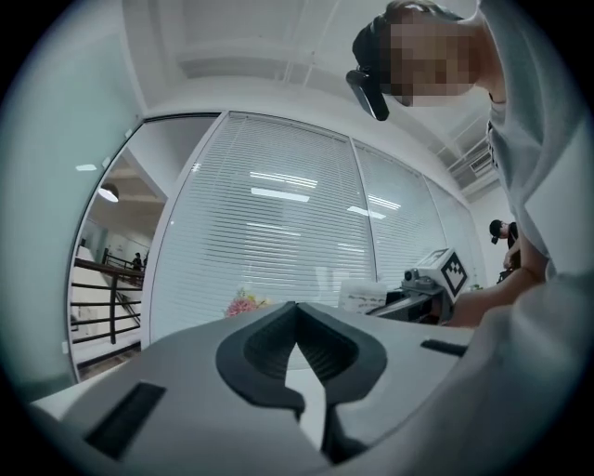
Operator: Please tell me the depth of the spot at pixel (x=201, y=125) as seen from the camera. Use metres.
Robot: It's 0.983 metres away.
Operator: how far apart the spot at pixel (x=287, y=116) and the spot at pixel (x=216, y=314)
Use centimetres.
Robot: Looks like 148.8 centimetres.
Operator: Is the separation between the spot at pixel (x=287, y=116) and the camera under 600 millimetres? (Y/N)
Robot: N
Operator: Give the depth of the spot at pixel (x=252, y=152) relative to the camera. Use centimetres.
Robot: It's 82.8 centimetres away.
